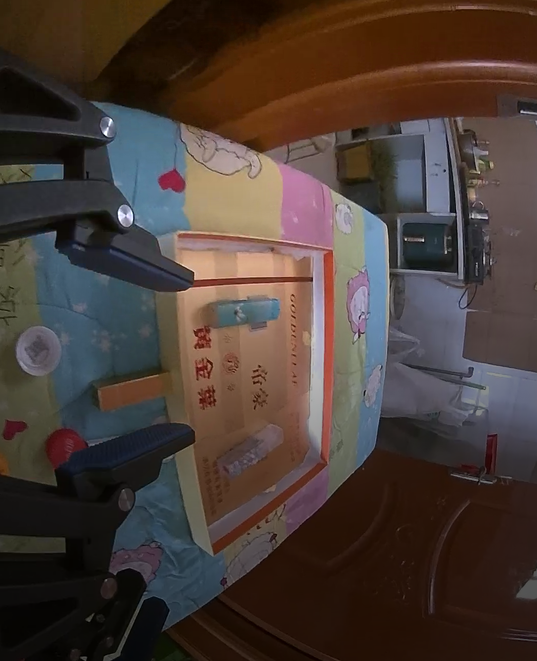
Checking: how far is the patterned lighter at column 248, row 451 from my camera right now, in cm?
30.2 cm
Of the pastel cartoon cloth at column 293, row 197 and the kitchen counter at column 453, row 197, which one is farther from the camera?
the kitchen counter
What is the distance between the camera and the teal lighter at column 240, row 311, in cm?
28.6 cm
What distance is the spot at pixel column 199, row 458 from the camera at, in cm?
27.8 cm
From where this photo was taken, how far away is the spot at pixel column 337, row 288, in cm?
46.6 cm
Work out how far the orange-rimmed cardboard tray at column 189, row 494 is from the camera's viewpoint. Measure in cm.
25.0 cm
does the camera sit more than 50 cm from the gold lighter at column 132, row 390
no
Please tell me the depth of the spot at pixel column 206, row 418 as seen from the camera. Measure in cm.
28.2 cm
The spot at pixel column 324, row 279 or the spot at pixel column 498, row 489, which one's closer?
the spot at pixel column 324, row 279
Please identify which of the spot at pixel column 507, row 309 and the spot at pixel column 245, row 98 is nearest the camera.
the spot at pixel column 245, row 98
